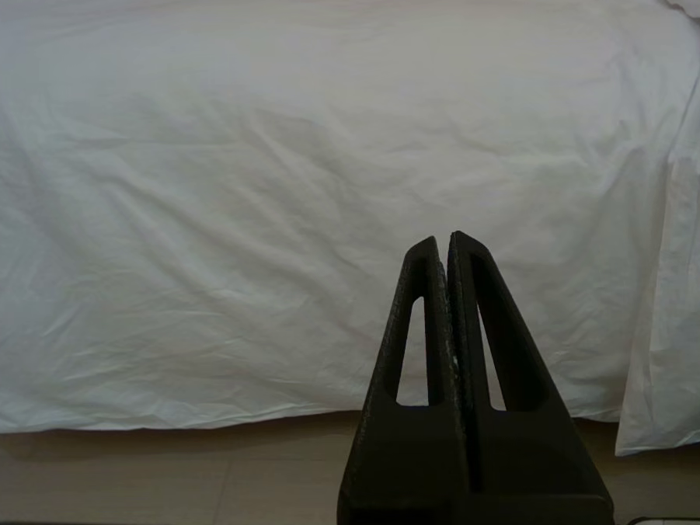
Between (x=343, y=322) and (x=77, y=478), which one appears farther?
(x=77, y=478)

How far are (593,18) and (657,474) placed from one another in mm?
677

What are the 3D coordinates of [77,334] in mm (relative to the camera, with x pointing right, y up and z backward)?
(-312, -83, -615)

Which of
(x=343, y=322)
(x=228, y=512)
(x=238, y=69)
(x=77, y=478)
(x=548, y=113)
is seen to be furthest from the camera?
(x=77, y=478)

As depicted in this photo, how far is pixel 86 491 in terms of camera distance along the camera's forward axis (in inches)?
32.09

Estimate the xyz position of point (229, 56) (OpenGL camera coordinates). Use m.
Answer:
(-0.124, 0.215, -0.549)

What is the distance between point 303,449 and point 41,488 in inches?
15.91

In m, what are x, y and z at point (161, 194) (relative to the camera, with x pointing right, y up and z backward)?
(-0.193, 0.070, -0.550)

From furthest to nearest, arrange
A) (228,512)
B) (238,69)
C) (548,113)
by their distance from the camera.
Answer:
(228,512) > (238,69) > (548,113)

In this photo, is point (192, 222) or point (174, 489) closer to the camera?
point (192, 222)

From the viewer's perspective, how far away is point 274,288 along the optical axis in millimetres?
574

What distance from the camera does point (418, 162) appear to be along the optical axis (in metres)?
0.513

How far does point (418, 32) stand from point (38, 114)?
40.4 centimetres

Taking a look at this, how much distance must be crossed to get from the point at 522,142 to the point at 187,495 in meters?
0.702

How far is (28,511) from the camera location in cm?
79.1

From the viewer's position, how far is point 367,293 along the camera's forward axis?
0.564 m

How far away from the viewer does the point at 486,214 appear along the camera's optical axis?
1.680 feet

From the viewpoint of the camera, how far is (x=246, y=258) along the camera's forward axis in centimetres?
56.3

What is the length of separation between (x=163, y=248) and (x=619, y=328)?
511 millimetres

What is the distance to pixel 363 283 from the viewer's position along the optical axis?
22.01 inches

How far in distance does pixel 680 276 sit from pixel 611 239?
76mm

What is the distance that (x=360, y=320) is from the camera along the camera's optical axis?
0.583 metres

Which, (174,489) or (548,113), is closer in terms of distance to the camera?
(548,113)
